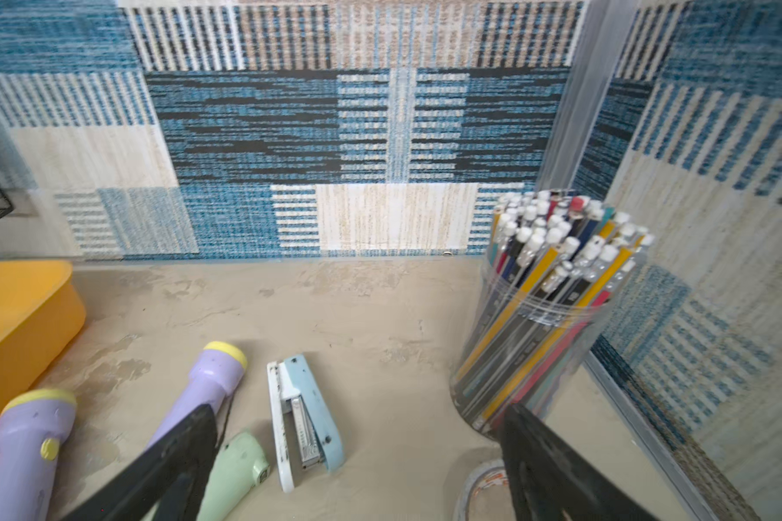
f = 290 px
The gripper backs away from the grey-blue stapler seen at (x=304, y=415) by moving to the right.
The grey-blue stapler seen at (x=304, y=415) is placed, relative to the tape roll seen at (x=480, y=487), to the left in this shot.
